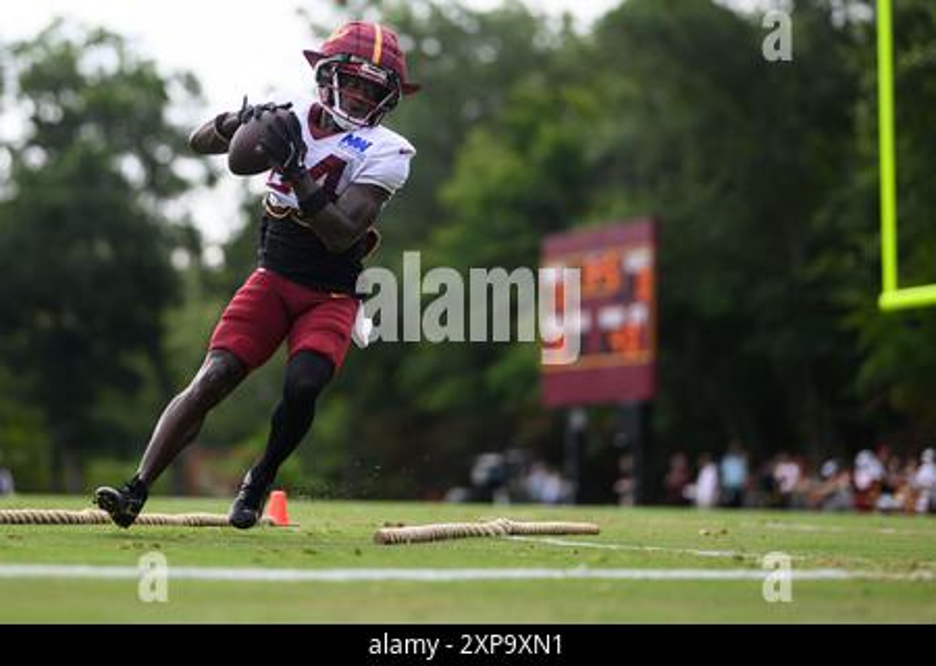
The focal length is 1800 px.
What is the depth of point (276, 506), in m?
9.680
